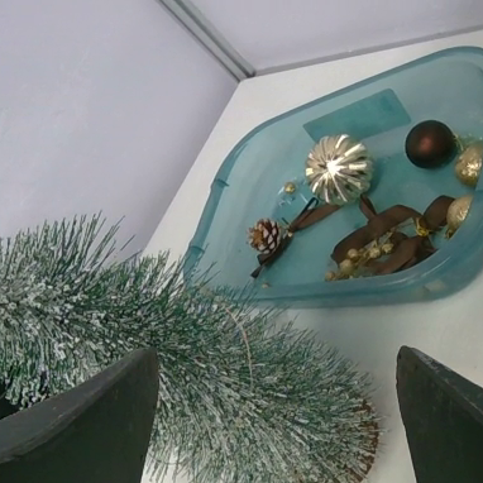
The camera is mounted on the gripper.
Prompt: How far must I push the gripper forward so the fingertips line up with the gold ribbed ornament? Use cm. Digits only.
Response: 35.5

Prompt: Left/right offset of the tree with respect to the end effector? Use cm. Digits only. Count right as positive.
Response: -4.7

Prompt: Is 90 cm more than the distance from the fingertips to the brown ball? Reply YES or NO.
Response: YES

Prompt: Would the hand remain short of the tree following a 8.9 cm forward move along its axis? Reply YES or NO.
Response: NO

